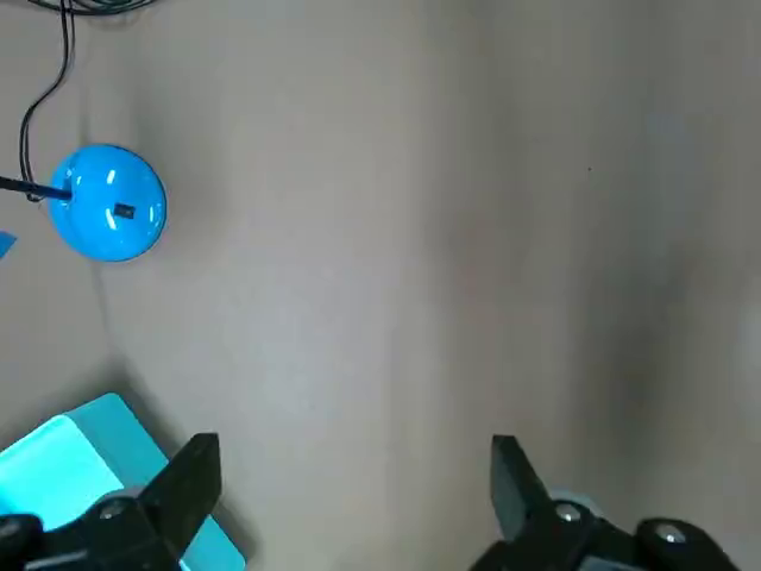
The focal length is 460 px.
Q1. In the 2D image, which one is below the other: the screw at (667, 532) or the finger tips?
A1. the screw at (667, 532)

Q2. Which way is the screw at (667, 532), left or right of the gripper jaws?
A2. right

